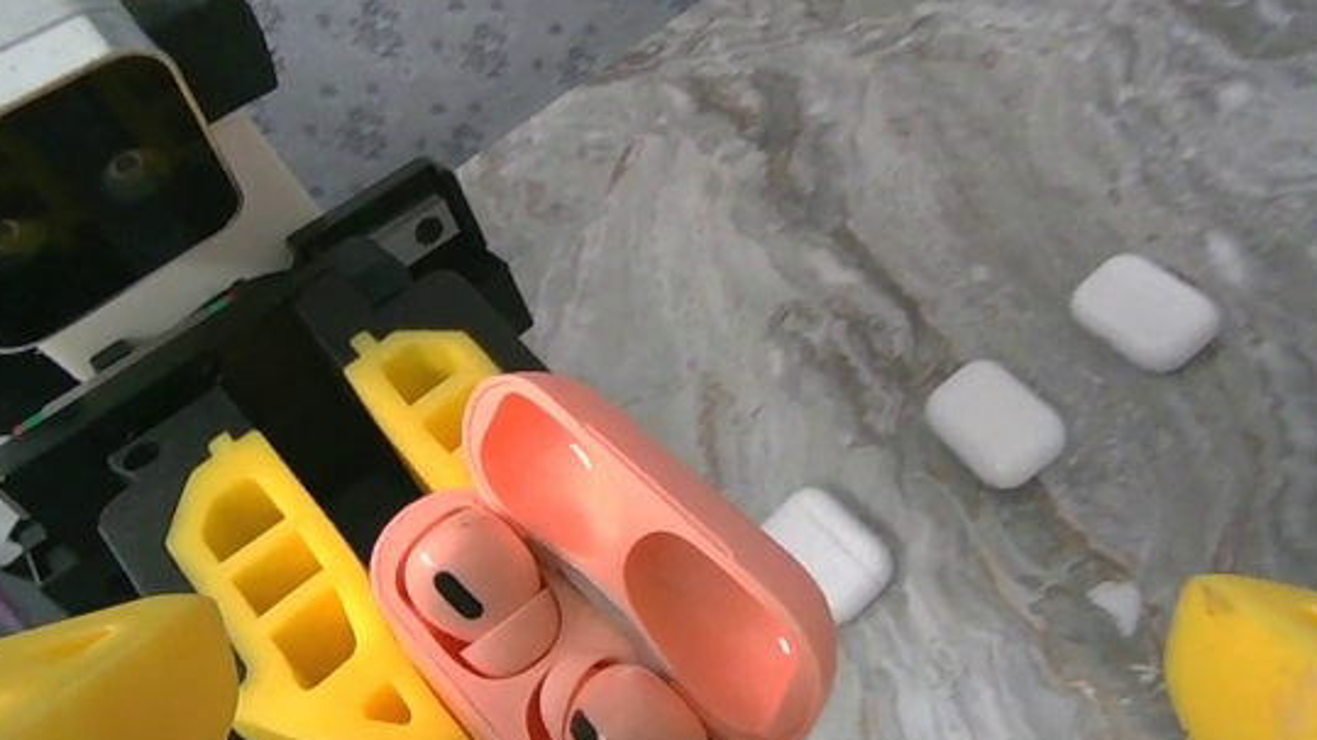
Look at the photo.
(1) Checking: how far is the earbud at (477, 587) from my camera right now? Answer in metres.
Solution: 0.118
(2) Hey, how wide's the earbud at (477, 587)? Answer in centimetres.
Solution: 1.5
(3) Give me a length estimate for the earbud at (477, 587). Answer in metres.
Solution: 0.021
